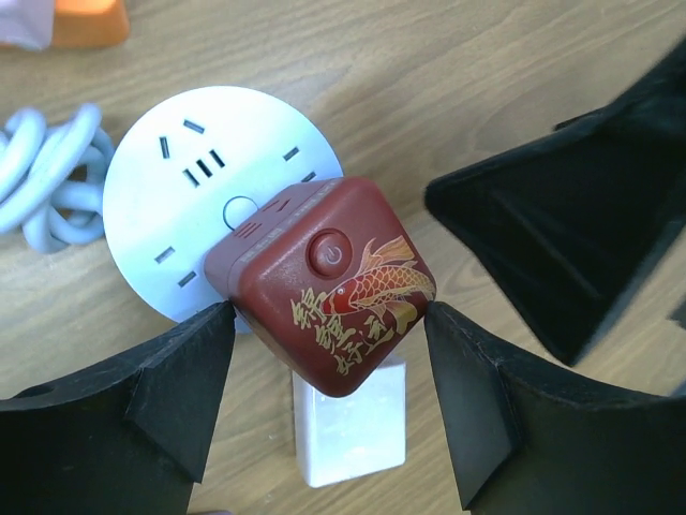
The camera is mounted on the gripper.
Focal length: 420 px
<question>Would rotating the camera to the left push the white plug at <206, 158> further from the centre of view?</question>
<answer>no</answer>
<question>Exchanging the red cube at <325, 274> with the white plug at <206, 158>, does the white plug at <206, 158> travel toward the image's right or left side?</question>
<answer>right</answer>
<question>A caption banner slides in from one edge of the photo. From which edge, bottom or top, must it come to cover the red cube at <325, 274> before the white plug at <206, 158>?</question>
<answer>bottom</answer>
